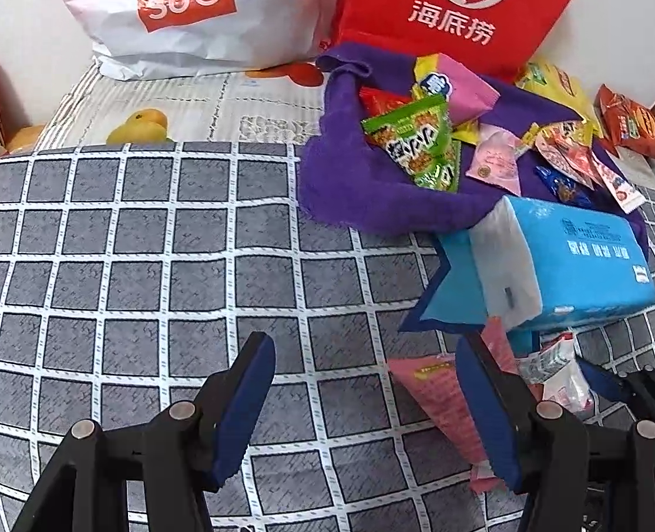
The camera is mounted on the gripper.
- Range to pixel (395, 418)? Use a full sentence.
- From the viewpoint of this photo, pixel (395, 418) is 19.2 cm away.
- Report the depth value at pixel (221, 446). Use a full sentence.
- Pixel (221, 446) sits 7.1 cm from the camera.
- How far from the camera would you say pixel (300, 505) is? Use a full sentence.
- The distance between the lens and pixel (300, 505) is 15.6 cm.
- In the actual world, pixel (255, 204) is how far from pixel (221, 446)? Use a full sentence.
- From pixel (255, 204) to pixel (221, 446) it is 19.0 cm.
